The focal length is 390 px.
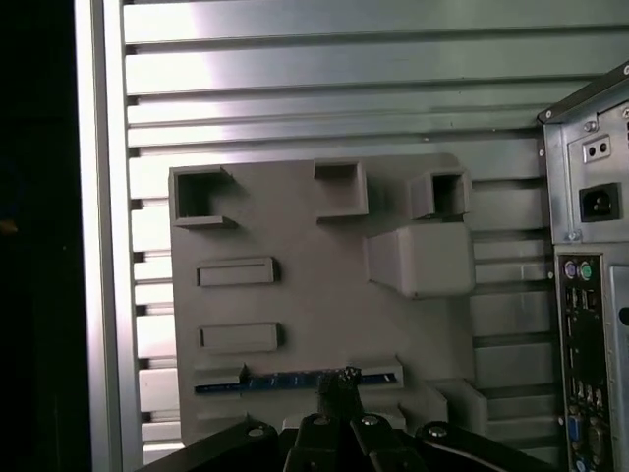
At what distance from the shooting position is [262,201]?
0.287 m

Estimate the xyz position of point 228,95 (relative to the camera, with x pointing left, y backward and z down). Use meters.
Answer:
(0.065, -0.297, -0.111)

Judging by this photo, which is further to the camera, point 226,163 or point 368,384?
point 226,163

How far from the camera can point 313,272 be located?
286 millimetres

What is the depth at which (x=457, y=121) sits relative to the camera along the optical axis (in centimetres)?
30.0

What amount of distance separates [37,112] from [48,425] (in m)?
0.860

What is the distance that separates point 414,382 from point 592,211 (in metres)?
0.171

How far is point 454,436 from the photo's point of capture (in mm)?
115

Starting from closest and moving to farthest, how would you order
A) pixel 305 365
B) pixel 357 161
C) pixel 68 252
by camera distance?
1. pixel 357 161
2. pixel 305 365
3. pixel 68 252

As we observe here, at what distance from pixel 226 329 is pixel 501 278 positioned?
21.0 centimetres

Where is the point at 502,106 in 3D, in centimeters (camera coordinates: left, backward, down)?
(-14.8, -30.1, -10.5)

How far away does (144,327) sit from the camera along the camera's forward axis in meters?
0.289

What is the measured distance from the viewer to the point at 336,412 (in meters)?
0.135

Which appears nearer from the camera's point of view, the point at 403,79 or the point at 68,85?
the point at 403,79

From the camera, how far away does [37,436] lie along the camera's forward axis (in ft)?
3.406

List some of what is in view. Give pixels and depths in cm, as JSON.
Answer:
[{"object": "grey plastic holder", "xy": [314, 304], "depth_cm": 28.5}]

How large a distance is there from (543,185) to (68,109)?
3.959ft

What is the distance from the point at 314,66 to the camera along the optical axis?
0.979ft
